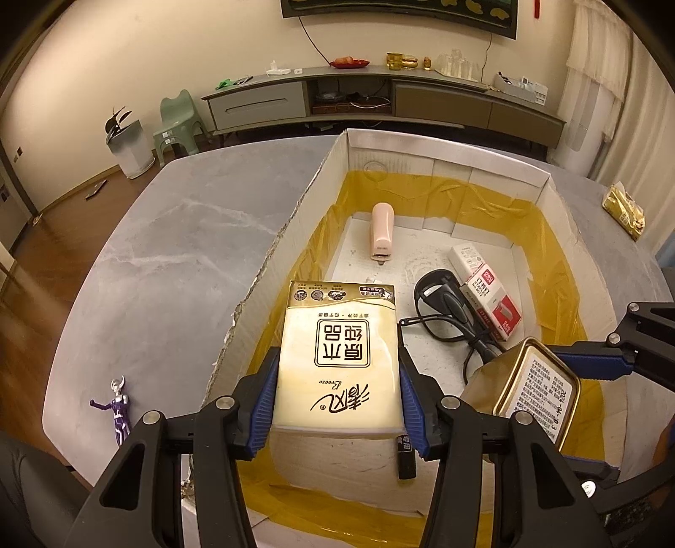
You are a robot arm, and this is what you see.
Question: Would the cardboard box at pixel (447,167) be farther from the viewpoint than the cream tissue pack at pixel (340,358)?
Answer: yes

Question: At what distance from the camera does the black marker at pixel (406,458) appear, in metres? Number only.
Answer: 0.155

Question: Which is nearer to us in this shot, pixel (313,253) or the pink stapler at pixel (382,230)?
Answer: pixel (313,253)

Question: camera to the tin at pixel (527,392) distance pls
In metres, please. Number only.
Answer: 0.083

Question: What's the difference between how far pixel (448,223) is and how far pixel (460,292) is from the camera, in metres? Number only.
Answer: 0.052

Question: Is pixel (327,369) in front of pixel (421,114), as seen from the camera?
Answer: yes

